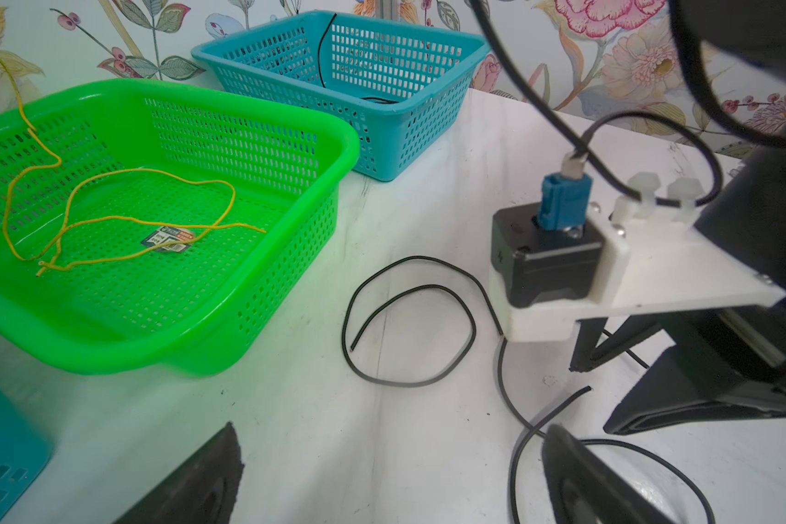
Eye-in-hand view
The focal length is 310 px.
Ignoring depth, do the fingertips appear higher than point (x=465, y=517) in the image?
Yes.
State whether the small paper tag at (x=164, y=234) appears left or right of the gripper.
Looks like left.
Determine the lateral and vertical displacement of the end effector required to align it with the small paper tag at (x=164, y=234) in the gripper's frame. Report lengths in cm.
The gripper should go 24.4 centimetres left and 3.1 centimetres down.
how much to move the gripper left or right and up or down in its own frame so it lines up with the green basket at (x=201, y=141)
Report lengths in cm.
The in-plane displacement from the gripper axis to the green basket at (x=201, y=141) amounts to 22.8 centimetres left and 4.9 centimetres up.
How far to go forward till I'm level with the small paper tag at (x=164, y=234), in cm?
24.9 centimetres from the fingertips.
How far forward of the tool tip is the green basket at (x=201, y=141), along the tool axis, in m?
Roughly 0.334 metres.
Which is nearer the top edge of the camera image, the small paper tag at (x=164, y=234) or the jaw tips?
The small paper tag at (x=164, y=234) is nearer the top of the camera image than the jaw tips.
